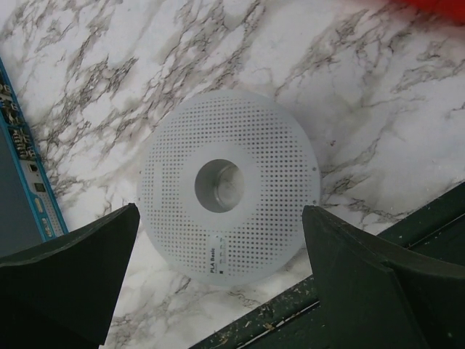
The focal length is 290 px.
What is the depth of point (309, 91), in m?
0.333
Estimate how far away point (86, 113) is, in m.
0.443
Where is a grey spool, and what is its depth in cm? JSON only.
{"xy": [229, 174], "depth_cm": 35.9}
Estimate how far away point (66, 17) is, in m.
0.472
